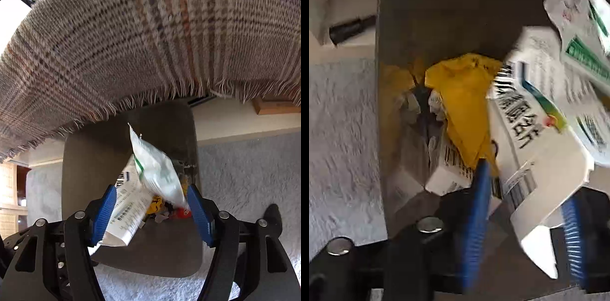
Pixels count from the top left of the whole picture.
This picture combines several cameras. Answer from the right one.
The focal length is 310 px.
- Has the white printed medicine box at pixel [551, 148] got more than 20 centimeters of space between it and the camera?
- no
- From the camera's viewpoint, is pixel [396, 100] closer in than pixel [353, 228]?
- yes
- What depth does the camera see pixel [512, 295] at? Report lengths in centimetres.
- 12 centimeters
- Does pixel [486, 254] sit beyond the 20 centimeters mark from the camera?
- no
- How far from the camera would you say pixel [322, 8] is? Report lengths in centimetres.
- 29 centimeters
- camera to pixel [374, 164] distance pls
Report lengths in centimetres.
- 35 centimeters
